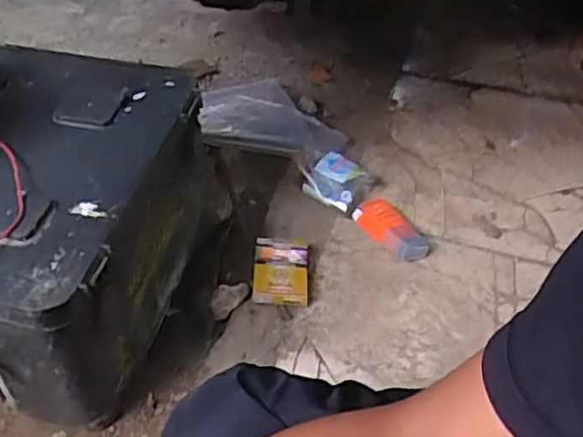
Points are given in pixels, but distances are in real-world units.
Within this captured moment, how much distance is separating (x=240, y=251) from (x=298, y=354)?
20.2 centimetres

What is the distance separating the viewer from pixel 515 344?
382mm

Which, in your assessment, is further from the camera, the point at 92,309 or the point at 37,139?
the point at 37,139

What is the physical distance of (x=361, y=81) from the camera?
121.3cm

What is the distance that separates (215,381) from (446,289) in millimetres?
445

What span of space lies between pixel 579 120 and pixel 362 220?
0.45m

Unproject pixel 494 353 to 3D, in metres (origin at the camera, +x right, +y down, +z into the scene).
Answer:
(0.116, 0.077, 0.394)

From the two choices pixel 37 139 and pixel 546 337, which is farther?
pixel 37 139

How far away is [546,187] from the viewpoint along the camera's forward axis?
101.8 cm

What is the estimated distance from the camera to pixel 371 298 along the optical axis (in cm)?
87.5

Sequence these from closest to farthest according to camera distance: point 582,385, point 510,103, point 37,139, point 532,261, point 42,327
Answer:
point 582,385 → point 42,327 → point 37,139 → point 532,261 → point 510,103

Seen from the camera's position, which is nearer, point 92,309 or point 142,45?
point 92,309

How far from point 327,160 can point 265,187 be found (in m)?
0.11

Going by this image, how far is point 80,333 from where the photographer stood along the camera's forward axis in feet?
2.04

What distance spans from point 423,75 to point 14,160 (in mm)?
748

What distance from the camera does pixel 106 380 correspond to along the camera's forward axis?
71.4 cm

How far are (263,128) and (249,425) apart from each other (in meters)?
0.67

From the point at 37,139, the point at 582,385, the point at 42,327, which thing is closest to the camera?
the point at 582,385

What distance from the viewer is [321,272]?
90.1 centimetres

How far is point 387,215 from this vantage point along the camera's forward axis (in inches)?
37.59

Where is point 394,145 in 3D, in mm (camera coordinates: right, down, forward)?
(163, -116, 1091)

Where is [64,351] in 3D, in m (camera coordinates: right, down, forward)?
(-0.210, 0.124, 0.628)

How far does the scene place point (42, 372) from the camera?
2.189ft
